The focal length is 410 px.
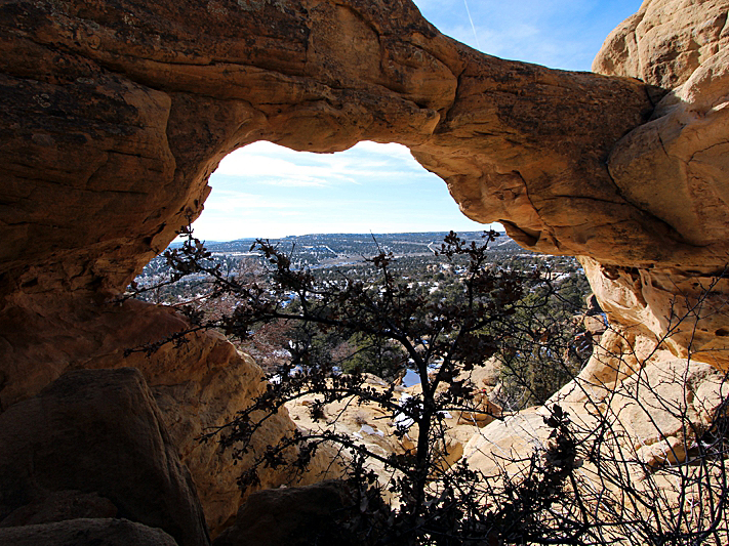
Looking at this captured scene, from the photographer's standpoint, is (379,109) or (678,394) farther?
(678,394)

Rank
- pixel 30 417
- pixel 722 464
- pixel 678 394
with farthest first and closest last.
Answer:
pixel 678 394 → pixel 30 417 → pixel 722 464

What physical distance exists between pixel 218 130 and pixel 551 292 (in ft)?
11.4

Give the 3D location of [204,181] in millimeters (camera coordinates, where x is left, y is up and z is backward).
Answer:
(1966, 1123, -5100)

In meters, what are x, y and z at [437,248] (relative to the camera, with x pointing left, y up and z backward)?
(-0.67, 0.23, -3.80)

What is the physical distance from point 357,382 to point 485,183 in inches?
219

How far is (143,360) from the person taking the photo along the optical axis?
4444 mm

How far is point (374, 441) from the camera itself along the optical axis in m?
8.60

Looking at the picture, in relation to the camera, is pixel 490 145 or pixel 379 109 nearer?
pixel 379 109

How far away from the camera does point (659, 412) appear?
7.31 meters

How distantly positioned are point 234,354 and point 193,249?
2.45 metres

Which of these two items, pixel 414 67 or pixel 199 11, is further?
pixel 414 67

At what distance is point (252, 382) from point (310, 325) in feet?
6.47

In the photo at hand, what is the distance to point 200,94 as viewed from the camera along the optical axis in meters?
4.22

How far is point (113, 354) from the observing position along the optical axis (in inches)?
166

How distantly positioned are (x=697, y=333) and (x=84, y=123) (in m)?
9.32

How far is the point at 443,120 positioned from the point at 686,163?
3385 millimetres

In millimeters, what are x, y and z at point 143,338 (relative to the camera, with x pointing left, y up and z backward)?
(2394, -710, -4491)

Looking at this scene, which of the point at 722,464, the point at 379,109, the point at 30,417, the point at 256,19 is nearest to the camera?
the point at 722,464

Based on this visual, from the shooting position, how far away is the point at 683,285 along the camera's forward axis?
279 inches

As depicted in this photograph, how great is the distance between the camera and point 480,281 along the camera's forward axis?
3357 millimetres

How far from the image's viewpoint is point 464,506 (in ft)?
9.76

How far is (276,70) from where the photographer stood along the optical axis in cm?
456
